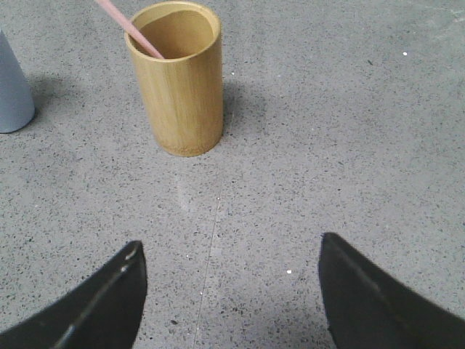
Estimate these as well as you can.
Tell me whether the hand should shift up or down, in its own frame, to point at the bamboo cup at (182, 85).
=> Move up.
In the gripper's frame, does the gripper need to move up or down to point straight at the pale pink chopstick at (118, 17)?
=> The gripper should go up.
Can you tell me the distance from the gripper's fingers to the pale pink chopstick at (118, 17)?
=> The gap is 238 mm.
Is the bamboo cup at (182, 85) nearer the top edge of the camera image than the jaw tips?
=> Yes.
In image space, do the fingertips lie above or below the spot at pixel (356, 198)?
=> The fingertips appear below the spot at pixel (356, 198) in the picture.
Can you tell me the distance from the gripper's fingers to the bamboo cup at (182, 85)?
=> The gap is 212 mm.
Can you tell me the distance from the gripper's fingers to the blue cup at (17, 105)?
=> The gap is 358 mm.
